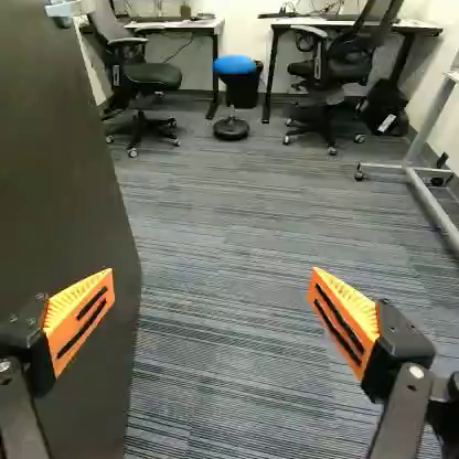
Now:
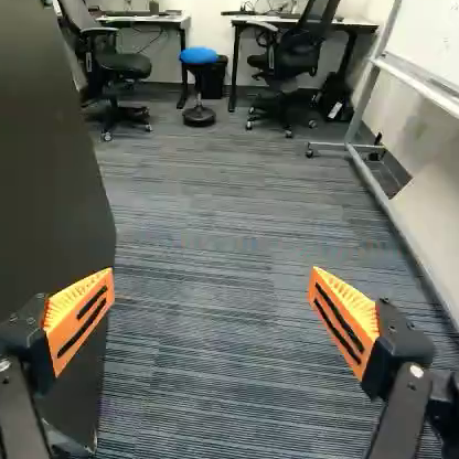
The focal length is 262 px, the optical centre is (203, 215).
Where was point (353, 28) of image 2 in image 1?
[411, 30]
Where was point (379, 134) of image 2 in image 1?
[443, 154]
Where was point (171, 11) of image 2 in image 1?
[204, 15]
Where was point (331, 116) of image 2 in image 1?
[381, 129]
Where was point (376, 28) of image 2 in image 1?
[441, 31]
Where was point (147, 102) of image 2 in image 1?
[174, 112]
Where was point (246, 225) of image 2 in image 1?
[289, 269]
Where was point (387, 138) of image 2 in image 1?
[455, 161]
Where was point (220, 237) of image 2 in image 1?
[258, 284]
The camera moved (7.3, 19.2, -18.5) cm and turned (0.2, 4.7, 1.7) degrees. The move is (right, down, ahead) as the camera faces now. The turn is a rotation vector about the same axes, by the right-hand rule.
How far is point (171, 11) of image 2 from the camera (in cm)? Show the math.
Same point in image 1: (204, 15)
Lens distortion: small
Without the rotation = (204, 15) rotated by (-0.2, -4.7, -1.7) degrees = (177, 16)
Disparity in x = 177 - 171 = 6 px, too small to triangulate
Depth by eye ≈ 269.6 cm
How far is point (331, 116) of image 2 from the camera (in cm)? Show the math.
Same point in image 1: (381, 129)
Lens distortion: small
Without the rotation = (381, 129) rotated by (-0.2, -4.7, -1.7) degrees = (349, 130)
Disparity in x = 349 - 331 = 18 px
Pixels from centre = 349 - 203 = 146 px
Depth = (focal length * move right - pixels from centre * move ahead) / disparity = (262 * 7.3 - 146 * (-18.5)) / 18 = (1912.6 - (-2701)) / 18 = 4613.6 / 18 = 256.3 cm
